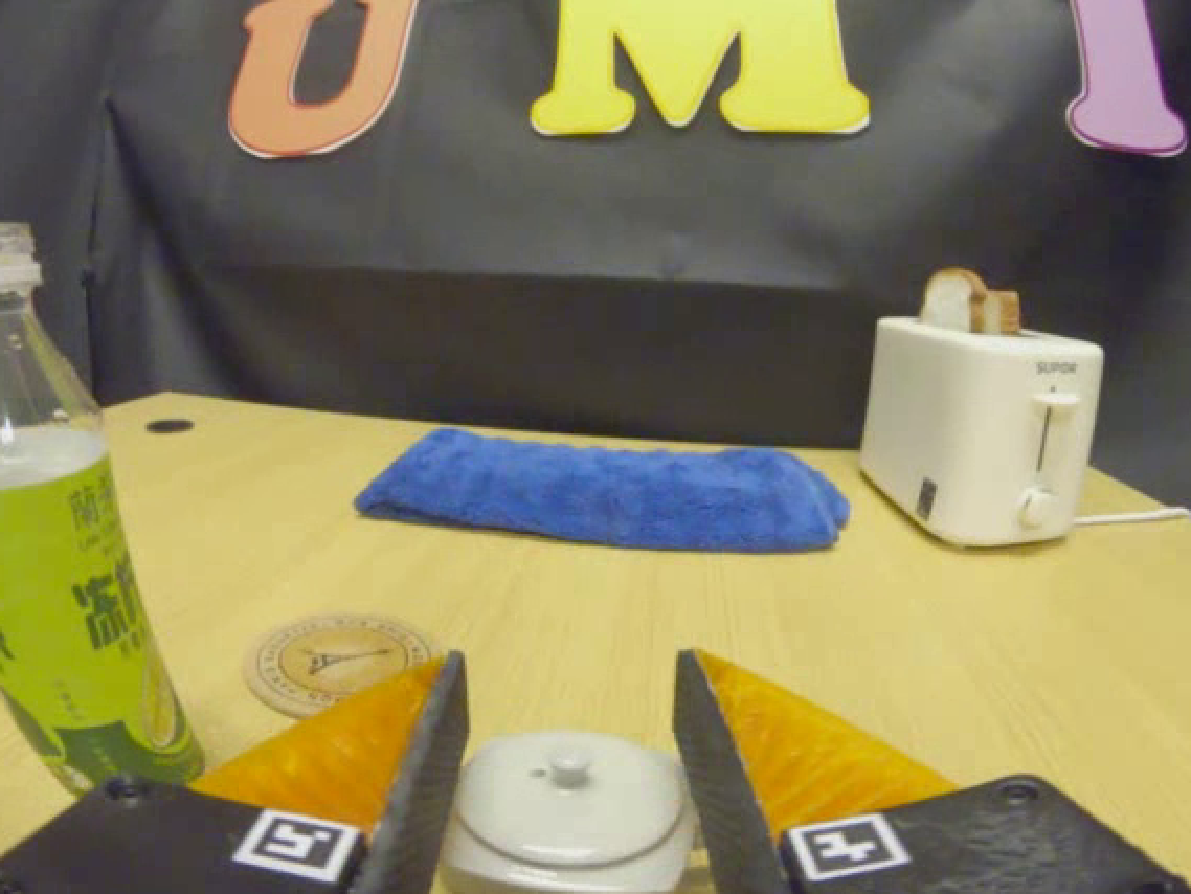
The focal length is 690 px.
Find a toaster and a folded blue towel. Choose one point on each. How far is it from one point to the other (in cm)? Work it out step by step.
Toaster: at (982, 428), depth ≈ 40.6 cm
Folded blue towel: at (605, 490), depth ≈ 53.2 cm
Offset in the image plane ≈ 25.7 cm
Depth offset = 53.2 - 40.6 = 12.6 cm
Total distance = √(offset in the image plane² + depth offset²) = √(25.7² + 12.6²) = 28.6 cm
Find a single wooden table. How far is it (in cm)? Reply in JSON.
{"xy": [1118, 662], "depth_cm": 24.5}
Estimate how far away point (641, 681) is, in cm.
28.6
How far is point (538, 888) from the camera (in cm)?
10.5
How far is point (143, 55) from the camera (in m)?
0.827
